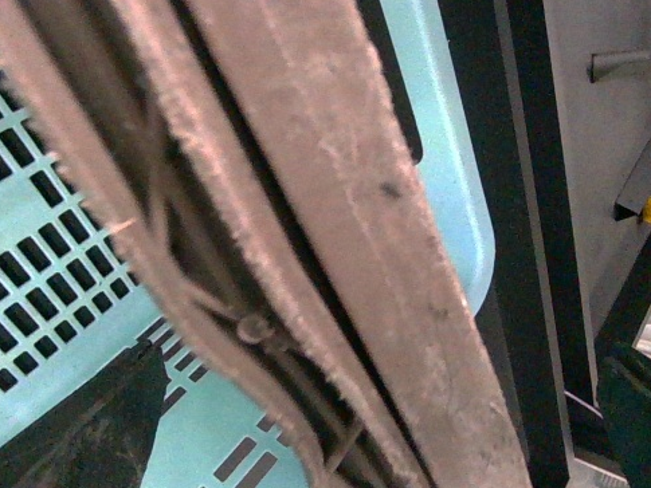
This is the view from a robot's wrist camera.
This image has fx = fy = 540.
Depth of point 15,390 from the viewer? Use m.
roughly 0.315 meters
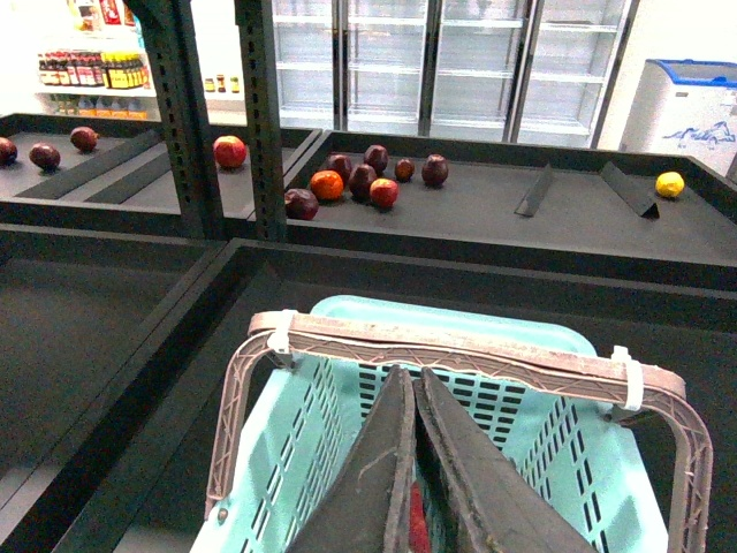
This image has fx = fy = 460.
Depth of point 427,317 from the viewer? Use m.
roughly 0.491 meters
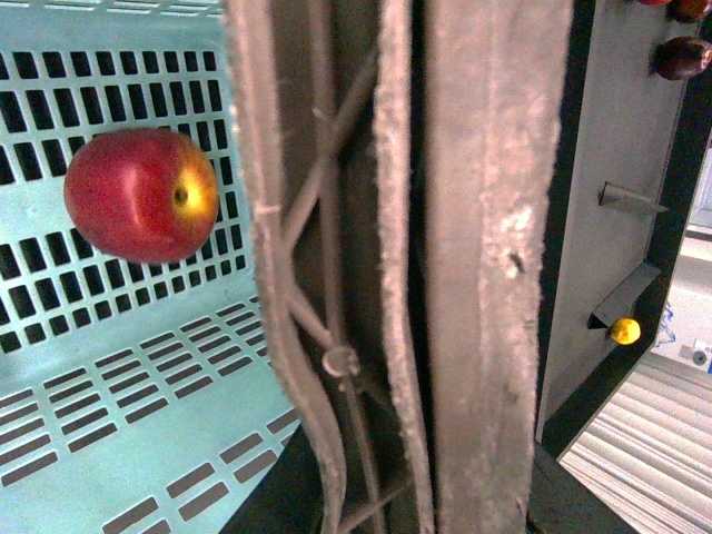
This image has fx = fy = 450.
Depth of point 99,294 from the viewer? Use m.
roughly 0.306 meters
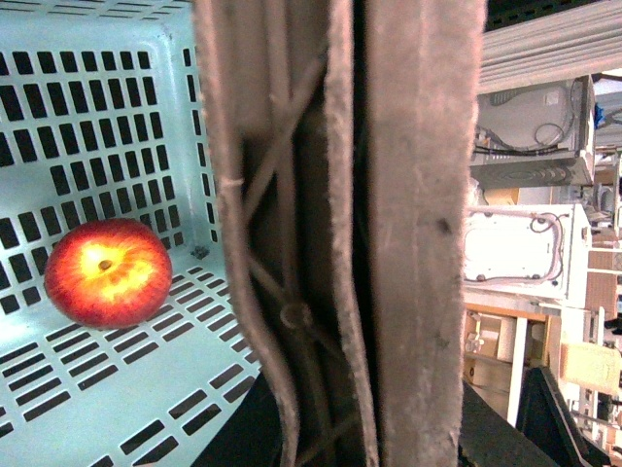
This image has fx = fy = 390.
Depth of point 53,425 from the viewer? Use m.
roughly 0.217 meters
